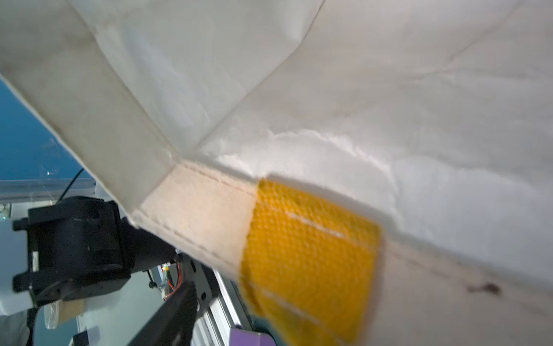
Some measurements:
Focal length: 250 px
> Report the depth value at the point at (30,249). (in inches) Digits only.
8.1
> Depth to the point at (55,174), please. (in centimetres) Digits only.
52.2
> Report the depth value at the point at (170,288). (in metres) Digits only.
0.340
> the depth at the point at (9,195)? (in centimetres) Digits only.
46.9
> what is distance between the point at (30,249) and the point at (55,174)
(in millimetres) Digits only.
419
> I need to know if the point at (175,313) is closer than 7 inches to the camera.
Yes
